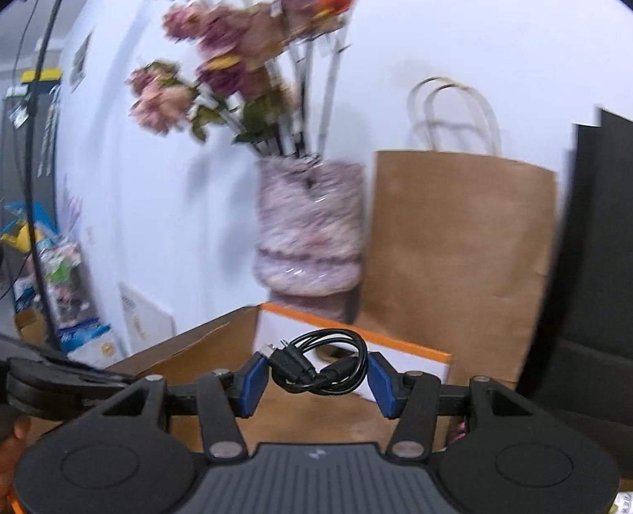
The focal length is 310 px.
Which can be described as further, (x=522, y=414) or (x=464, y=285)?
(x=464, y=285)

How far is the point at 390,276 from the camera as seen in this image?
1.145ft

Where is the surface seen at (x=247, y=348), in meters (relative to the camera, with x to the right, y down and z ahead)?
(-0.084, 0.111, 0.361)

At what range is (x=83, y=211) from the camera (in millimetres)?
1236

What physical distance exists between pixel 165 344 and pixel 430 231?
14.77 inches

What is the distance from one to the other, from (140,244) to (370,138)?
0.78m

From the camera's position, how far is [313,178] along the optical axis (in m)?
0.31

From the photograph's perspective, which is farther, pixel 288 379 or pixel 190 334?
pixel 190 334

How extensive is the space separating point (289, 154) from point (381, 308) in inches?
8.17

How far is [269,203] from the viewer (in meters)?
0.34

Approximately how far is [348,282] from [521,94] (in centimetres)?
31.6

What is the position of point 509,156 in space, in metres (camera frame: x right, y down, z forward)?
(0.221, -0.121, 0.297)

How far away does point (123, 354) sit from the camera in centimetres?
117.2

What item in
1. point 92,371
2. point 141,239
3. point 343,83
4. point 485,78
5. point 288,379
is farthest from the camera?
point 141,239

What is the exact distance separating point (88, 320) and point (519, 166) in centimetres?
179.9

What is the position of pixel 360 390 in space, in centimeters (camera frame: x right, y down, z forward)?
(4.8, 14.5, 31.6)

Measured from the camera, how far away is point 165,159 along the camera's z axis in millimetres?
694

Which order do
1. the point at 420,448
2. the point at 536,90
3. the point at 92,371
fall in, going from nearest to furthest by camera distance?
the point at 420,448
the point at 92,371
the point at 536,90

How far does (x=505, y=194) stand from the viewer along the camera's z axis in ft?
0.85

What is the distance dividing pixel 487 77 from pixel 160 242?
809 mm

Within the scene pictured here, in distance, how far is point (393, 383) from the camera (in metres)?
0.10

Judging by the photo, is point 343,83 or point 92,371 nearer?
point 92,371

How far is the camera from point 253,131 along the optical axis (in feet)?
1.13
